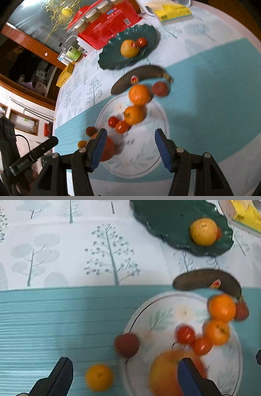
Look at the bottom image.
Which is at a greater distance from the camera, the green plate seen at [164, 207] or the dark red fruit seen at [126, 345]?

the green plate

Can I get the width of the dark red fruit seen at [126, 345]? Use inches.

1.2 in

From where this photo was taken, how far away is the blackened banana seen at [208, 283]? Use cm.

28.2 cm

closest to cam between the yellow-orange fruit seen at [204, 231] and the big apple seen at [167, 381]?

the big apple

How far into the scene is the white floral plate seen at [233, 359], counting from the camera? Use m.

0.263 m

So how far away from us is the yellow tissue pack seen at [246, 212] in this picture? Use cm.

37.5 cm

